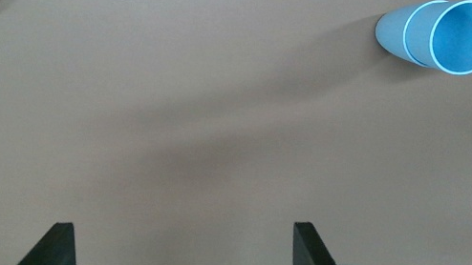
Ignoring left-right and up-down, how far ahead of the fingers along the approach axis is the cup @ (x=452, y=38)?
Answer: 0.293m.
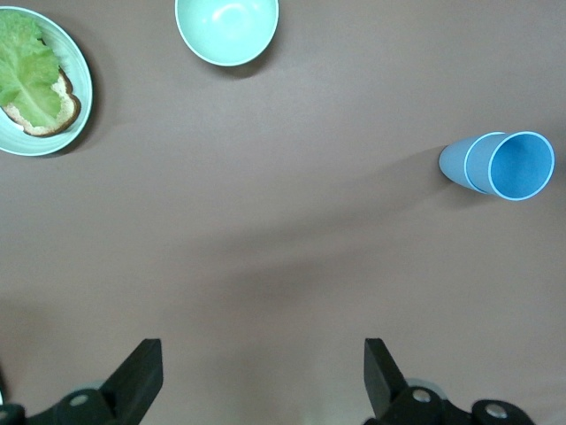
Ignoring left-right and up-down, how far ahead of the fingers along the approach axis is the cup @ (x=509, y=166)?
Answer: 0.297m.
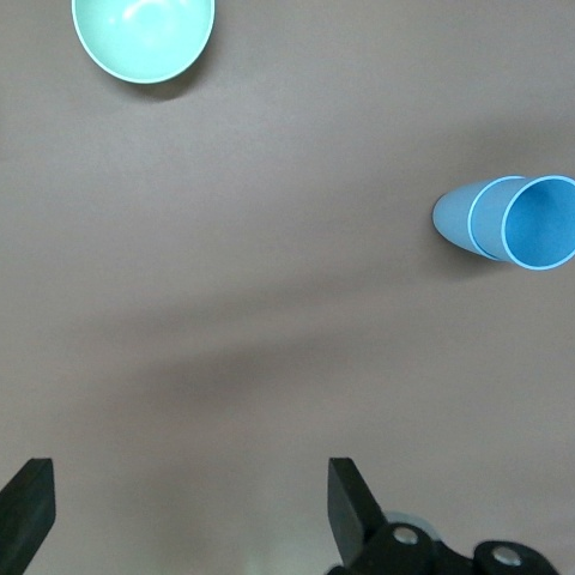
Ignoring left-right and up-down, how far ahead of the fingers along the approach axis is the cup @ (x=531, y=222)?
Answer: 0.289m.
